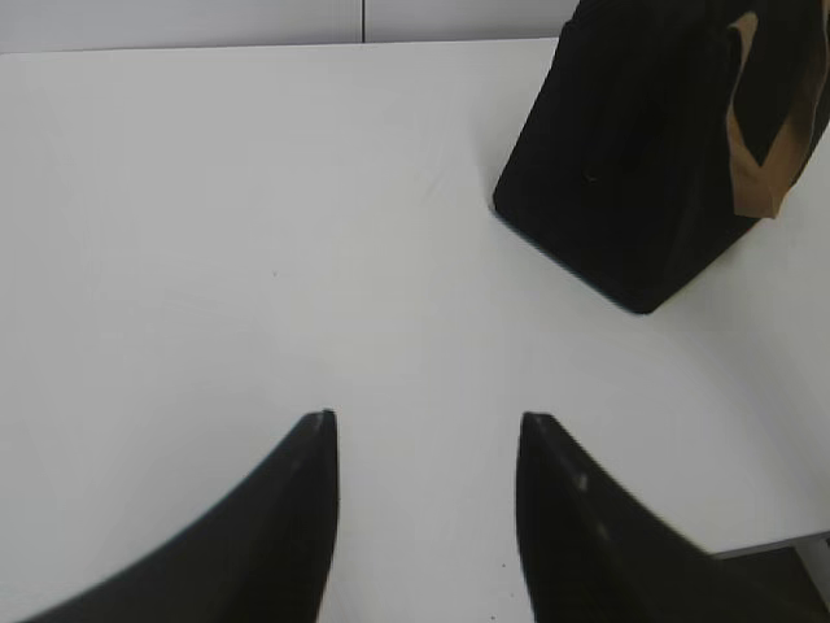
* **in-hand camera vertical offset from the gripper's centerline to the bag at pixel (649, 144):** up by 0.6 in
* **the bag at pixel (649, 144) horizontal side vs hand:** right
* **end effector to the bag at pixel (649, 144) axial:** 11.9 in
